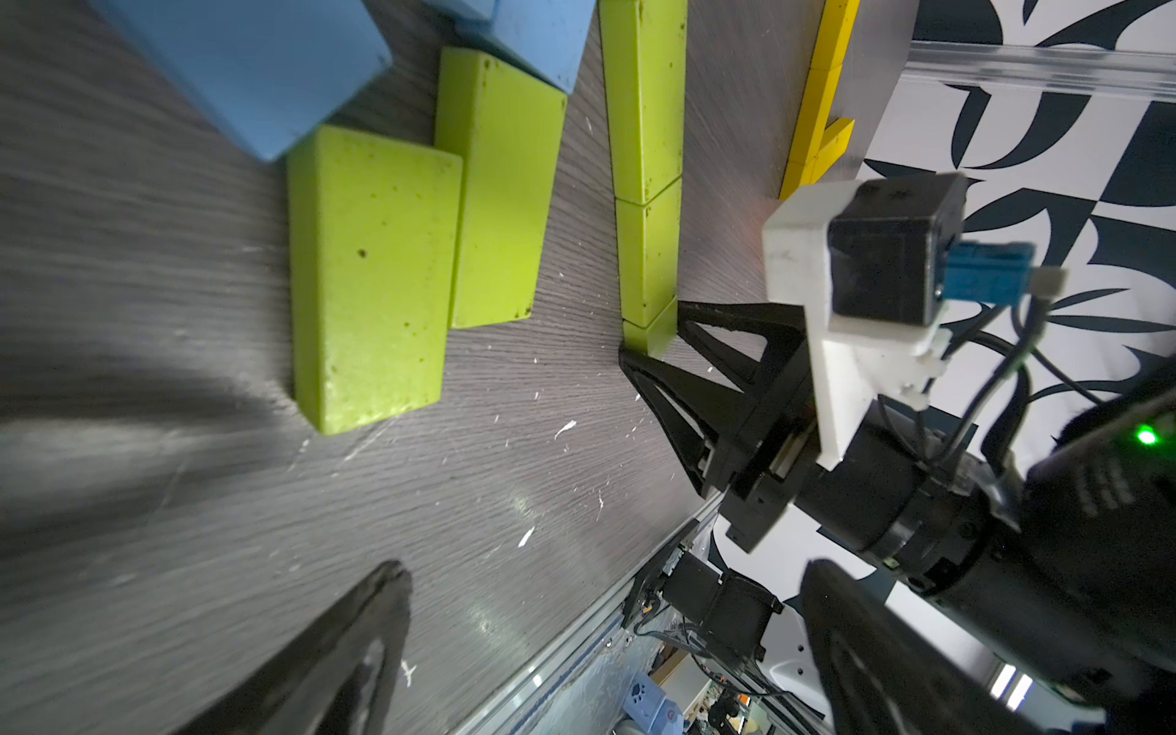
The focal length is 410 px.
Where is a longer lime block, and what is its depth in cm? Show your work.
Position in the image: (373, 190)
Edge pixels: (350, 428), (377, 136)
Span in the image = sqrt((377 - 350)**2 + (428 - 136)**2) = 293 px
Actual span ~ 6.0 cm
Distance from the camera = focal length * actual span / span in the image = 410 * 6.0 / 293 = 8.4 cm
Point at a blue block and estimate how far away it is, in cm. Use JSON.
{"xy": [267, 62], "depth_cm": 6.3}
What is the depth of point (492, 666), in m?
0.241
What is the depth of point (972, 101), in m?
0.628
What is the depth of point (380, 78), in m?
0.088
